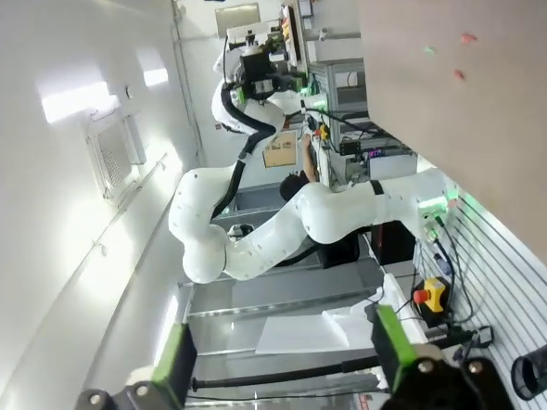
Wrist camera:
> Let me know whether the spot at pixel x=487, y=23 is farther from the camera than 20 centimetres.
Yes.
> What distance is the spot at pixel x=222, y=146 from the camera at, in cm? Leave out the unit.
636.9
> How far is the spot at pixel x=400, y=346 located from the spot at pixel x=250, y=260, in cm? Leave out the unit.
73.4
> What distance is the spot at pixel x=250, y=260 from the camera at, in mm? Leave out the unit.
825
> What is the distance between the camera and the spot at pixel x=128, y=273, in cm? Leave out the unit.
280.8
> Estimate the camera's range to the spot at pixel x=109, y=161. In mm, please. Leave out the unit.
2708
